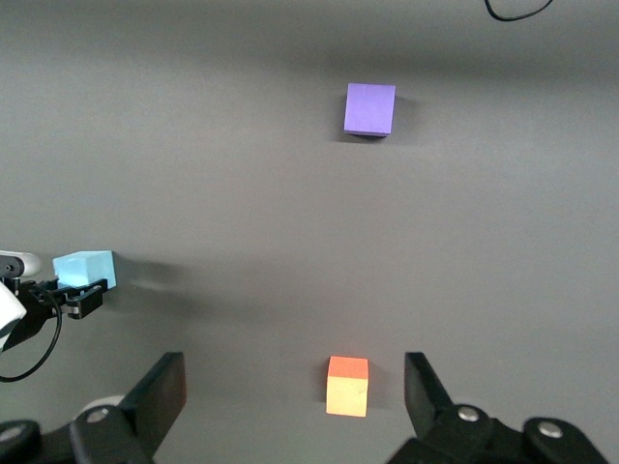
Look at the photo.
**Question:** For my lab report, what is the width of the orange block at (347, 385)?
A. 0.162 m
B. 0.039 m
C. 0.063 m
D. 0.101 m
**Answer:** C

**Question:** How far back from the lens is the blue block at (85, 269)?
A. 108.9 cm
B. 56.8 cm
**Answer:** B

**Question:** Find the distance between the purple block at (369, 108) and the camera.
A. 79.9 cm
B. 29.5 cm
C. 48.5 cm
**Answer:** C

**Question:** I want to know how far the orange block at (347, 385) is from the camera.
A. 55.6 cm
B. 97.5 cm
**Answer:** A

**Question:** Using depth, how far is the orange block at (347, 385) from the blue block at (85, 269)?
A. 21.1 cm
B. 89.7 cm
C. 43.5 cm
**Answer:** C

